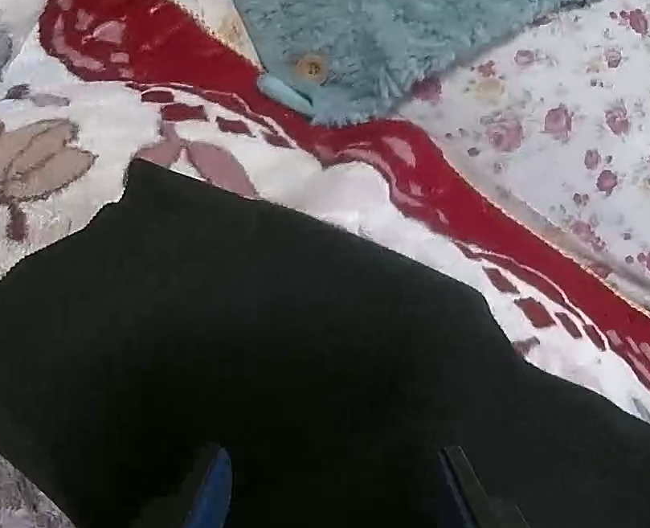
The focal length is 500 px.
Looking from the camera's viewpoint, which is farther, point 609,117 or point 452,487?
point 609,117

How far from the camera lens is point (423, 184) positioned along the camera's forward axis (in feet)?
1.143

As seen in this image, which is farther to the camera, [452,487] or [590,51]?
[590,51]

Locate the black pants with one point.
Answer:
(318, 378)

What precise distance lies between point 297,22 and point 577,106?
0.244 metres

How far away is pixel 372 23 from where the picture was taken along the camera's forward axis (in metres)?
0.358

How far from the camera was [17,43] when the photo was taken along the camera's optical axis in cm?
27.6

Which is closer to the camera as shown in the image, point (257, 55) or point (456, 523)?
point (456, 523)

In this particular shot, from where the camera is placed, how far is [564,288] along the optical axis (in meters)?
0.342

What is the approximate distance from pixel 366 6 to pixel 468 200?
0.176 meters

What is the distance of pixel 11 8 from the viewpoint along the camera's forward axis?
10.24 inches

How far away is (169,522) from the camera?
0.075 m

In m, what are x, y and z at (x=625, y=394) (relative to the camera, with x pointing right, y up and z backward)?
(0.197, -0.078, -0.272)

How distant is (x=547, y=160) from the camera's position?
389mm

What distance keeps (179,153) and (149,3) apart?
220 millimetres

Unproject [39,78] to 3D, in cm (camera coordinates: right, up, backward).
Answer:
(-19.1, 13.4, -28.1)

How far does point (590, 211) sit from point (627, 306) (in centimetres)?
9.6

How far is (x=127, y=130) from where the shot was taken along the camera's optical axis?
0.833ft
